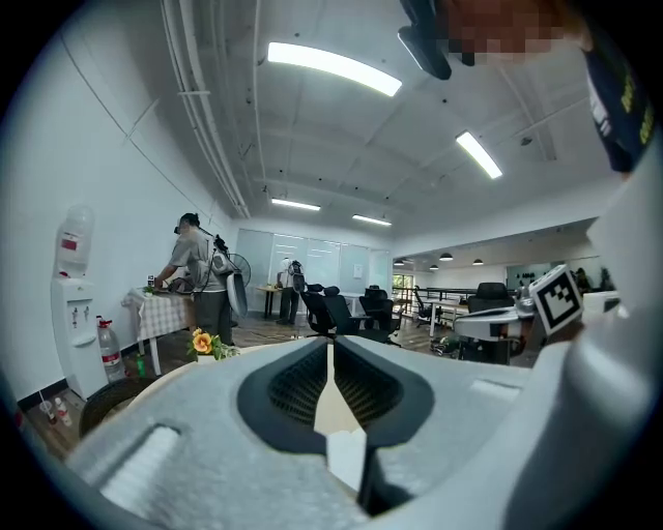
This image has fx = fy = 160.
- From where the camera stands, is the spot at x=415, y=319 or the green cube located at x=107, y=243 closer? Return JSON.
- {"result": null}
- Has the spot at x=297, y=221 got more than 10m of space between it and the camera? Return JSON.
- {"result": false}
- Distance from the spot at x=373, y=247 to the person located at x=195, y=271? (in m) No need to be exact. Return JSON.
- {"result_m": 5.2}
